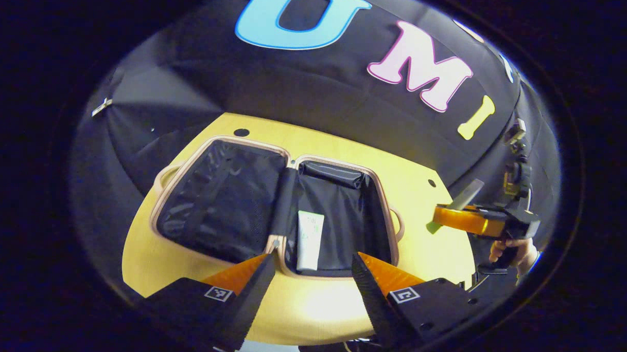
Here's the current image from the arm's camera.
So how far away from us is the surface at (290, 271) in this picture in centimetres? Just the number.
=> 22.4
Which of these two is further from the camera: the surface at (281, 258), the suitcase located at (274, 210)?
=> suitcase located at (274, 210)
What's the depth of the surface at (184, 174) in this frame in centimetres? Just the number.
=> 26.4
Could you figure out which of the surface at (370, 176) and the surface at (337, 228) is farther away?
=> surface at (370, 176)
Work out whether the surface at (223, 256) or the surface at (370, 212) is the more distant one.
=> surface at (370, 212)
